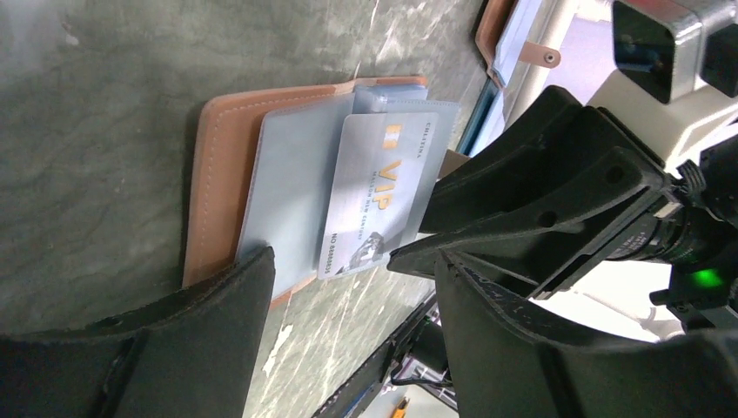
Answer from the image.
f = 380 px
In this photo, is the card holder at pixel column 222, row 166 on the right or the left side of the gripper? left
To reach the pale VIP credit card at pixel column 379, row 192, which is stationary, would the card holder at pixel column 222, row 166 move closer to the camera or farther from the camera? farther
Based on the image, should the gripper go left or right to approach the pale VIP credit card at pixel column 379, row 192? right
